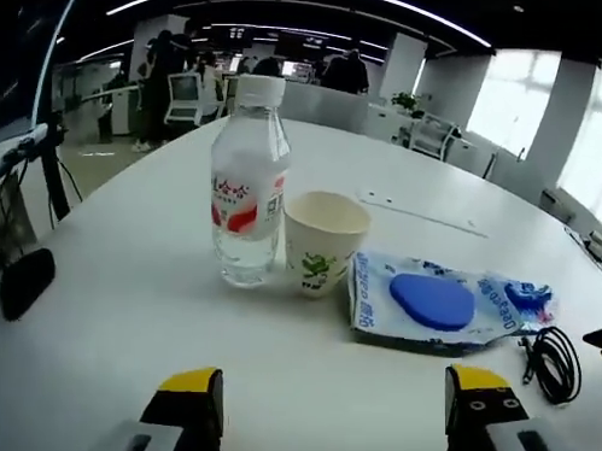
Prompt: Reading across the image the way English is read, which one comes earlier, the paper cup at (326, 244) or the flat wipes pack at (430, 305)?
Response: the paper cup

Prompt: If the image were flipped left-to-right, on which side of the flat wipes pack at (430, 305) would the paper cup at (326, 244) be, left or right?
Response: right

